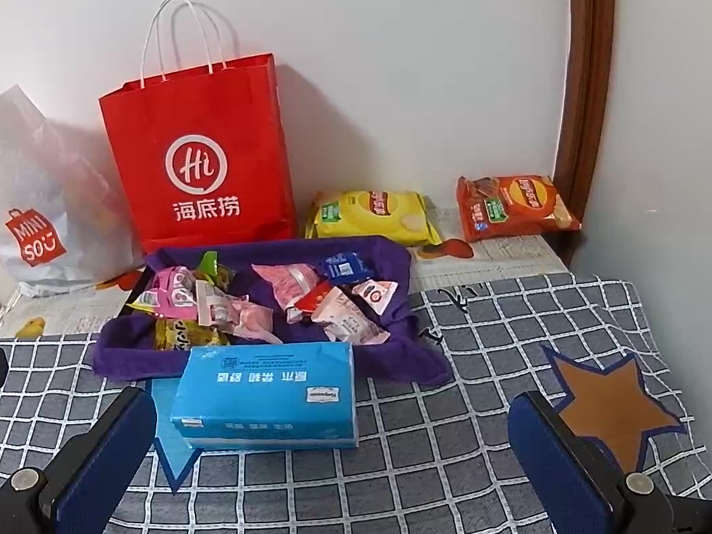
[request] Grasp planning: width of the blue tissue pack at (251,396)? Tell me briefly.
[reply] The blue tissue pack at (251,396): about 3.7 inches.
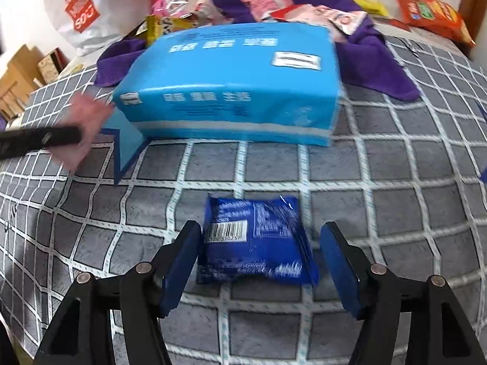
[request] Grasp planning: width of the blue snack packet at (247,237)? Tell me briefly.
[reply] The blue snack packet at (247,237): about 2.2 inches.
